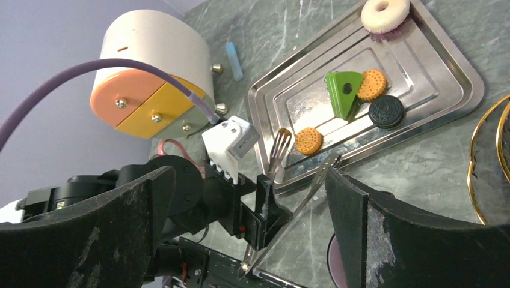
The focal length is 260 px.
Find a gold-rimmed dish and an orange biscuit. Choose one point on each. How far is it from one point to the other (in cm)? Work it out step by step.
Gold-rimmed dish: at (488, 174), depth ≈ 29.1 cm
Orange biscuit: at (308, 140), depth ≈ 43.9 cm
Difference in the image plane ≈ 18.0 cm
Depth difference = 43.9 - 29.1 = 14.8 cm
Total distance = √(difference in the image plane² + depth difference²) = √(18.0² + 14.8²) = 23.3 cm
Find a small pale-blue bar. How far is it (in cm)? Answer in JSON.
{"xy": [233, 60], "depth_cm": 63.2}
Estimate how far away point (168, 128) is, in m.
0.606
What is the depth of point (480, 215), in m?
0.282
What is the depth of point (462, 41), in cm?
34.2
